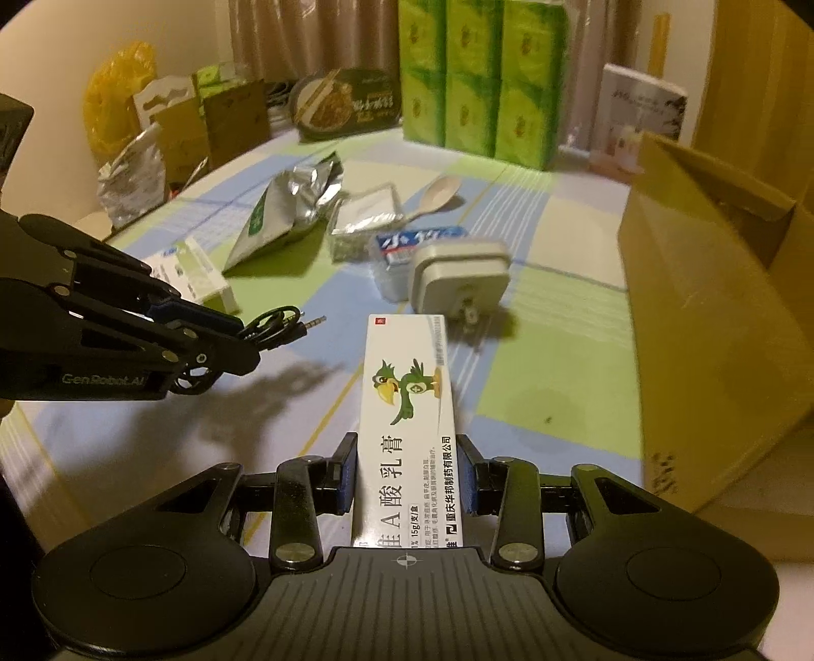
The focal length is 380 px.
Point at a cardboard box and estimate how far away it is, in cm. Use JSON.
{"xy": [408, 501], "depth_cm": 11.8}
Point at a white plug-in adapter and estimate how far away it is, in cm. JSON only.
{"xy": [459, 278], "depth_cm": 22.5}
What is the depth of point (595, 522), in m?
0.060
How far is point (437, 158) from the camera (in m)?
0.511
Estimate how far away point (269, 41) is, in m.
1.293
